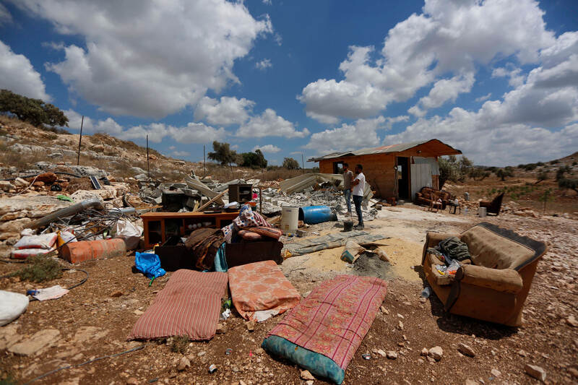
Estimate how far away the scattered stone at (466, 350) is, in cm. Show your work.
Opposite edges: (457, 346), (475, 354)
Actual size ≈ 18.2 cm
Size in pixels = √((475 − 457)² + (354 − 346)²) = 20 px
Focal length ≈ 240 px
Depth = focal length × actual size / size in pixels = 240 × 18.2 / 20 = 218.4 cm
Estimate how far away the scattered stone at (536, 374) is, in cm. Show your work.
Opposite edges: (524, 366), (546, 377)
Actual size ≈ 19.5 cm
Size in pixels = √((546 − 524)² + (377 − 366)²) = 25 px
Depth = focal length × actual size / size in pixels = 240 × 19.5 / 25 = 187.2 cm
